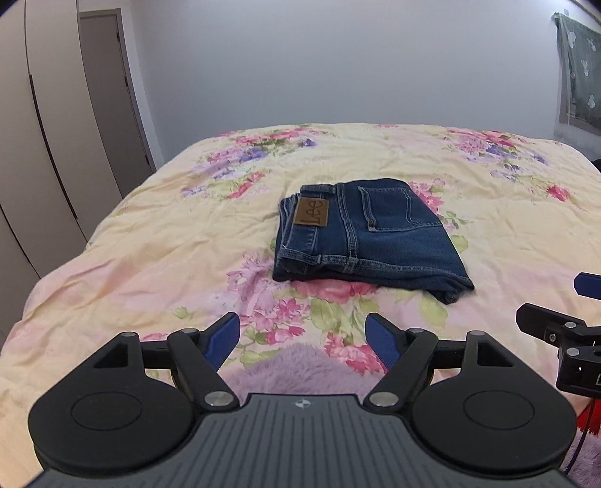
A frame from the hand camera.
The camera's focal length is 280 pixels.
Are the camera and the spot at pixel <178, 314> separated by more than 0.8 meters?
no
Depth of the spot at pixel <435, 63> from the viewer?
around 1.520 meters
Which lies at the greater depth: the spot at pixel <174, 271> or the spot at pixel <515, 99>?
the spot at pixel <515, 99>
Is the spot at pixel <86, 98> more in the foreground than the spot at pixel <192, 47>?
yes
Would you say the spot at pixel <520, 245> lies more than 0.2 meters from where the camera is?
yes
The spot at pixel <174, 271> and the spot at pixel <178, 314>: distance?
around 0.083 meters
